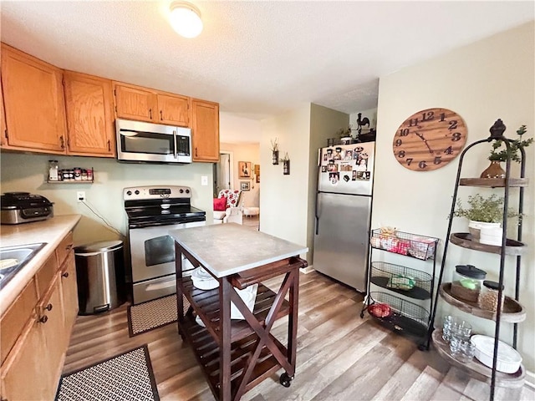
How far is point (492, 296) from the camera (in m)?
1.478
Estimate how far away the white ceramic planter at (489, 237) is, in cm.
142.8
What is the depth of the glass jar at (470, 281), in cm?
155.7
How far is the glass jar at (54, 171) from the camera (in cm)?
227.7
